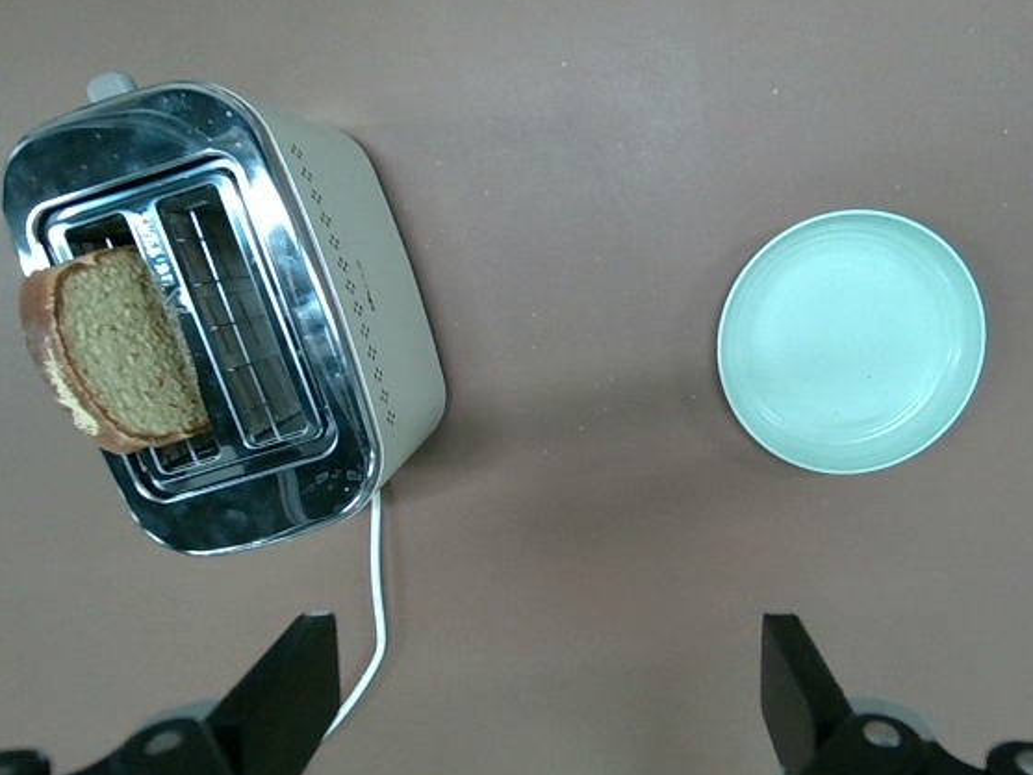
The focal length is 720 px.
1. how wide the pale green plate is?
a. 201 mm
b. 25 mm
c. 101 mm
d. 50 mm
a
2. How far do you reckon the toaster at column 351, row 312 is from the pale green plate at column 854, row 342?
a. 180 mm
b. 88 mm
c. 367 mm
c
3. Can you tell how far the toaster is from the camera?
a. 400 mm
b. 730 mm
a
